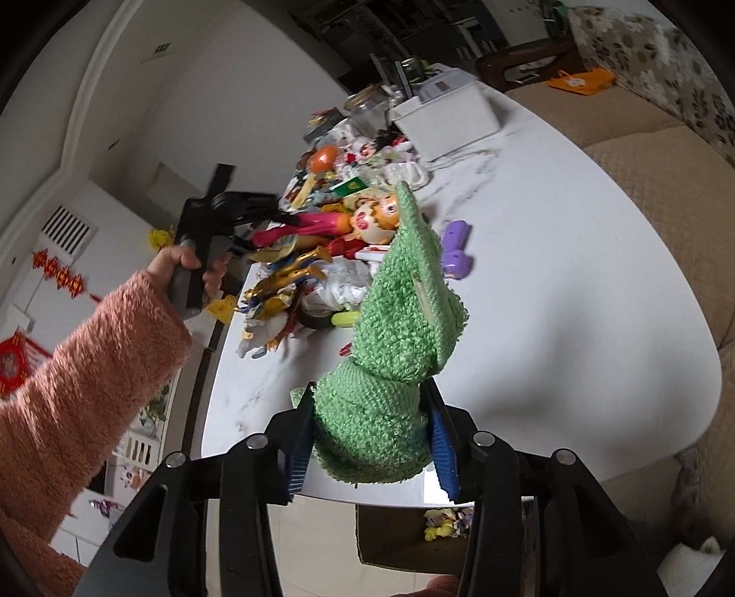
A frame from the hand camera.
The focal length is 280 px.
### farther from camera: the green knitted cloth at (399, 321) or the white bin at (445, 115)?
The white bin.

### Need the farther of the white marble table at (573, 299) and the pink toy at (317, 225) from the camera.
The pink toy.

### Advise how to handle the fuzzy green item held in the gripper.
Grip its bunched middle gently but firmly.

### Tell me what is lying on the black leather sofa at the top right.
The sofa is beige and brown fabric rather than black leather, and a flat orange item is lying on it.

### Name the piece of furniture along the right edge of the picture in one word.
Sofa

